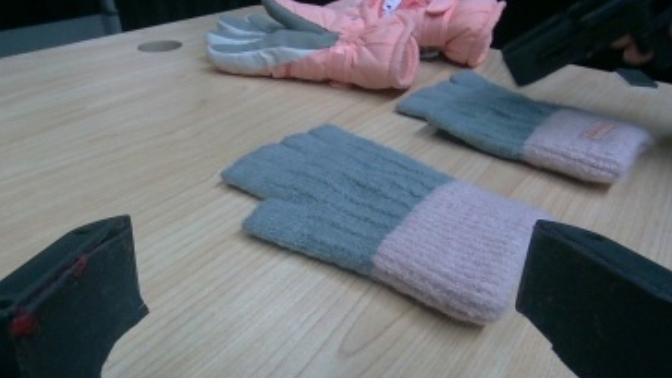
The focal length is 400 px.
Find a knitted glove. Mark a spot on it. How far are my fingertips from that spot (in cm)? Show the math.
Where the fingertips would meet: at (324, 246), depth ≈ 11.4 cm
Knitted glove: at (555, 137), depth ≈ 25.2 cm
Ahead = object depth − fingertip depth = 25.2 − 11.4 = 13.8 cm
Right of the fingertips ≈ 15.8 cm
Down from the fingertips ≈ -6.0 cm
Distance = √(ahead² + right² + down²) = √(13.8² + 15.8² + (-6.0)²) = 21.8 cm
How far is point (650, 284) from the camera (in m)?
0.061
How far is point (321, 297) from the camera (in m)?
0.165
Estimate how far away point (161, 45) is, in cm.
45.9
